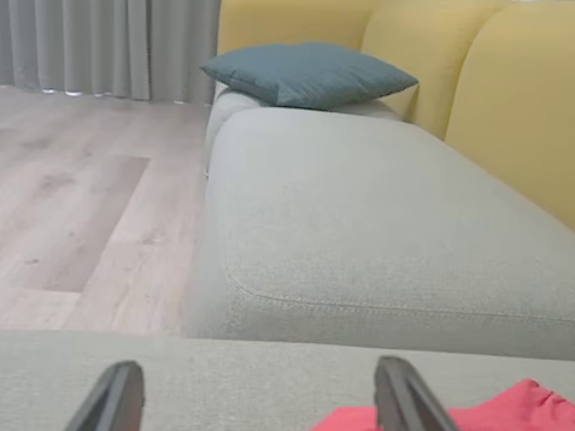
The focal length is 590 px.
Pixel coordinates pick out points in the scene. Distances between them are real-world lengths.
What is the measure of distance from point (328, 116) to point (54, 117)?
1.867 meters

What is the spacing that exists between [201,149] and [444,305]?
2133 mm

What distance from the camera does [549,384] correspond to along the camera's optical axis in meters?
0.438

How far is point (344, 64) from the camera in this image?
1812mm

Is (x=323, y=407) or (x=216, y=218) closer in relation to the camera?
(x=323, y=407)

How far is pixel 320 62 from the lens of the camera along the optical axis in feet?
5.920

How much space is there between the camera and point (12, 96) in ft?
10.997

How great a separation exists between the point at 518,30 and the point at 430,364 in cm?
111.3

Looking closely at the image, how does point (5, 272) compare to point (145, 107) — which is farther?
point (145, 107)

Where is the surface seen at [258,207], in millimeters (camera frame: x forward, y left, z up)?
(819, 39, 9)

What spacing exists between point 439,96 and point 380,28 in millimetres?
851

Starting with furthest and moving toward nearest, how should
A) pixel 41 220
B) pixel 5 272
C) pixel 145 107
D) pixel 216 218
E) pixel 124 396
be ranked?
pixel 145 107, pixel 41 220, pixel 5 272, pixel 216 218, pixel 124 396

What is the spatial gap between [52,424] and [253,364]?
0.494ft

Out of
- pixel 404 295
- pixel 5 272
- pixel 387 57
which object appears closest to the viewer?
pixel 404 295

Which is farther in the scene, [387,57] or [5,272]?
[387,57]

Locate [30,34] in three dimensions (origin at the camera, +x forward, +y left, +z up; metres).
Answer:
(3.558, 1.485, 1.040)

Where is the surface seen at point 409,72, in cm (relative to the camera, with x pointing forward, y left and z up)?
(200.8, -38.7, 44.3)

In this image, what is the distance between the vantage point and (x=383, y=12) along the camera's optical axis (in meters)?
2.599

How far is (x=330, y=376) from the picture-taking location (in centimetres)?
41.3

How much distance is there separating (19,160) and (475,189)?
1.744m

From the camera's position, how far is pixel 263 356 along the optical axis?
1.439ft

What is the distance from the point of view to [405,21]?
2.169m

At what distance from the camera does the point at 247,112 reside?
1573mm
